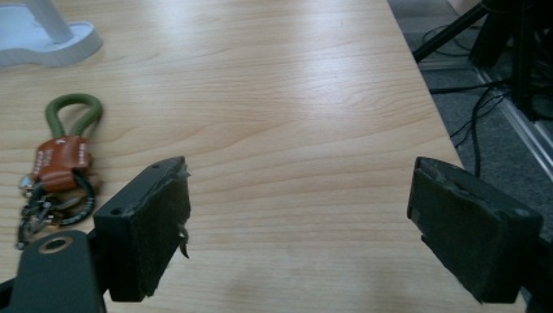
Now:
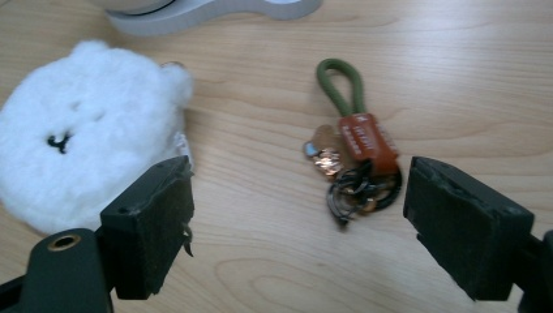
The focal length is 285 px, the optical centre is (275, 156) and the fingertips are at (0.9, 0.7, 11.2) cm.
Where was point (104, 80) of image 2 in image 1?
out of view
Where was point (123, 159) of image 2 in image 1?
out of view
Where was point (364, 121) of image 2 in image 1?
[60, 144]
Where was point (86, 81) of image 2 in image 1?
out of view
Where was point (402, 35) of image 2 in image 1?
[155, 67]
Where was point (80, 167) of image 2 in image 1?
out of view
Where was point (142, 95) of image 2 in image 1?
out of view
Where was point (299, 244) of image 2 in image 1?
out of view
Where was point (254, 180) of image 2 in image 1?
out of view
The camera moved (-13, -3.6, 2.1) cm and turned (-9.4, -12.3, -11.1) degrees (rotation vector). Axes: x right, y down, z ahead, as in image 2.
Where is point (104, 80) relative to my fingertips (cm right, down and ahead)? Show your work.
Same point in image 1: out of view, so can't triangulate
Depth ≈ 19.8 cm
Right of the camera = (x - centre x) * depth / focal length = (104 - 275) * 19.8 / 285 = -11.9 cm
Down from the camera = (y - centre y) * depth / focal length = (80 - 156) * 19.8 / 285 = -5.3 cm
Offset = (right, down, depth) - fingertips = (-11.9, -5.3, 19.8) - (0.9, 0.7, 11.2) = (-12.8, -6.0, 8.6) cm
Would closing now pinch that exact spot? no
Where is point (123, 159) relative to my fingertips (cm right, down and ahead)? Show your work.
Same point in image 1: out of view, so can't triangulate
Depth ≈ 16.6 cm
Right of the camera = (x - centre x) * depth / focal length = (123 - 275) * 16.6 / 285 = -8.9 cm
Down from the camera = (y - centre y) * depth / focal length = (159 - 156) * 16.6 / 285 = 0.2 cm
Offset = (right, down, depth) - fingertips = (-8.9, 0.2, 16.6) - (0.9, 0.7, 11.2) = (-9.8, -0.5, 5.4) cm
Would closing now pinch that exact spot? no
